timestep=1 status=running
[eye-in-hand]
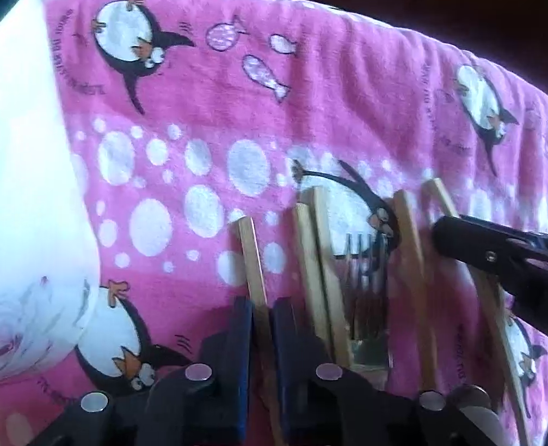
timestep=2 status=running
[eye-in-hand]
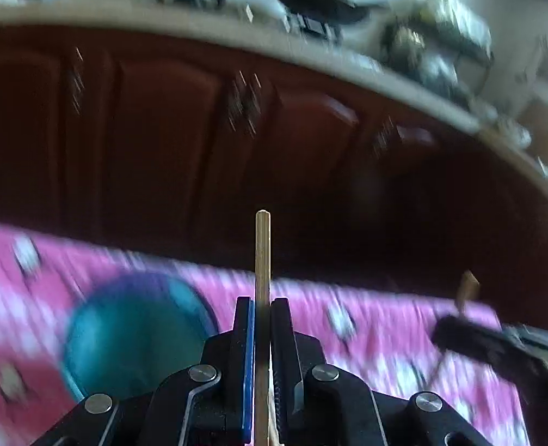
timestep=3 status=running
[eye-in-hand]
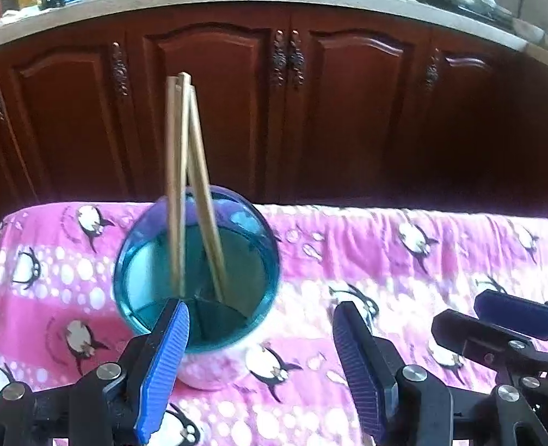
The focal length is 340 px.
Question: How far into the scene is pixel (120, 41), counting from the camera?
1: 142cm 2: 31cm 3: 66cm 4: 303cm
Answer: 3

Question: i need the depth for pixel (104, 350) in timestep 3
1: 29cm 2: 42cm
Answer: 1

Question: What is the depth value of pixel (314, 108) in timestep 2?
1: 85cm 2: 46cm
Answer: 1

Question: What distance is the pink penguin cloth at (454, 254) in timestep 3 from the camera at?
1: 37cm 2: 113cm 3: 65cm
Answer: 1

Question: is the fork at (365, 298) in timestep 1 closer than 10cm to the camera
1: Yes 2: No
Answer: 2

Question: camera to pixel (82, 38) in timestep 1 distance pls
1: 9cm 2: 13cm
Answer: 2

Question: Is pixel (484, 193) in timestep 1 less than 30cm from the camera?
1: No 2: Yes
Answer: 2

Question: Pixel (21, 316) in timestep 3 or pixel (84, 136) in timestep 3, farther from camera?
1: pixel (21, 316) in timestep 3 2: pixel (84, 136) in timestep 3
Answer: 2

